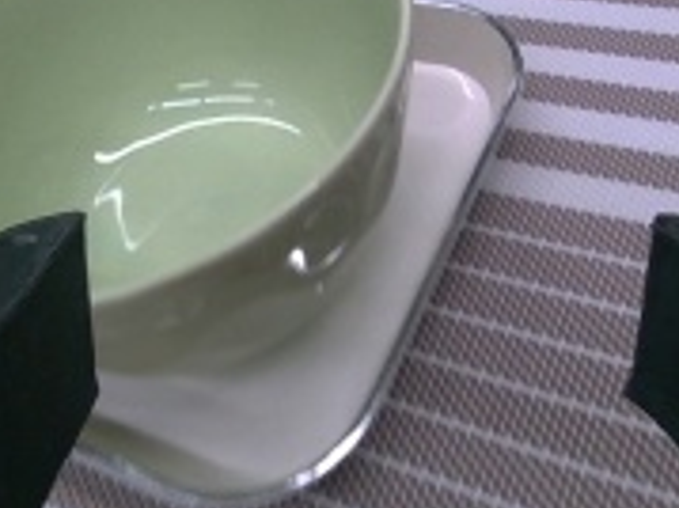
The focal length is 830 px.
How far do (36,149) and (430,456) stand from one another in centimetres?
13.0

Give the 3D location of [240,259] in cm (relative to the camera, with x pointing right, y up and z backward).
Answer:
(-1.7, -0.1, -14.0)

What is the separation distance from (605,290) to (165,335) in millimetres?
100

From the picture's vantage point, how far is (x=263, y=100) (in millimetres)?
240

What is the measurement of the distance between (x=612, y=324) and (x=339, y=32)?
97 millimetres

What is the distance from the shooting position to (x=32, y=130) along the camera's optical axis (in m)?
0.216

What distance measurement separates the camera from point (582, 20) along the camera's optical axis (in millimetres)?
244

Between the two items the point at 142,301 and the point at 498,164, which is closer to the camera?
the point at 142,301

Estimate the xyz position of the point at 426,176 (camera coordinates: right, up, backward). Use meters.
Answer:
(0.022, 0.020, -0.215)

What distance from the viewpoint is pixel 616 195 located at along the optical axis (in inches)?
8.08

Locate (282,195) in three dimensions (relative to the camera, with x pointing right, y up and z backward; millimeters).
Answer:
(-16, 16, -222)

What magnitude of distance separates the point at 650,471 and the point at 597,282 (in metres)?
0.045

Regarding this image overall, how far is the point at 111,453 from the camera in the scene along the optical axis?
6.82 inches

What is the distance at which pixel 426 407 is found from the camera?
0.181 meters

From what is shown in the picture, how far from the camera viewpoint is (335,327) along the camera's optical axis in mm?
194

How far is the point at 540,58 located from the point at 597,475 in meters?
0.124

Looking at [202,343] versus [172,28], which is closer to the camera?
[202,343]

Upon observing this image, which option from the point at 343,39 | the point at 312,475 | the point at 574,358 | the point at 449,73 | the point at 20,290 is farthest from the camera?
the point at 449,73

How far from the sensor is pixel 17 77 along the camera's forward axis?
211 mm

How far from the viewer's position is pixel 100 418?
188 millimetres

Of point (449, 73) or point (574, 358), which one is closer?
point (574, 358)

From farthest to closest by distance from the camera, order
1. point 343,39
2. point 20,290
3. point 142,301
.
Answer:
point 343,39
point 142,301
point 20,290
